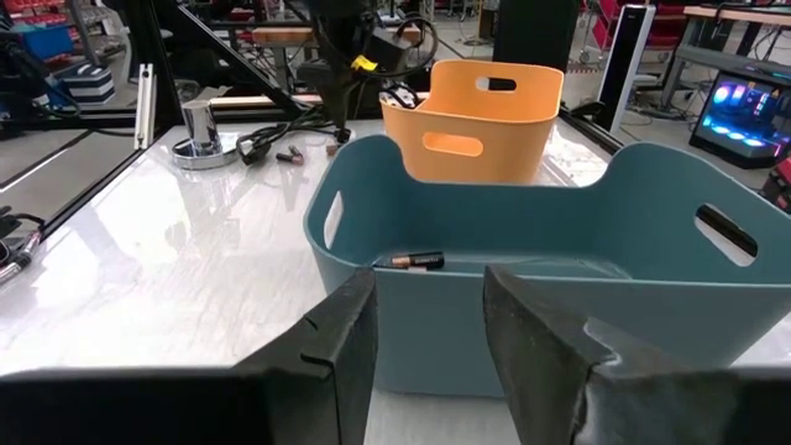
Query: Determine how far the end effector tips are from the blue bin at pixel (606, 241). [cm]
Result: About 30.2 centimetres
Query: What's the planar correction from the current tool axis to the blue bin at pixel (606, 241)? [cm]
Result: 17.5 centimetres right, then 8.5 centimetres down
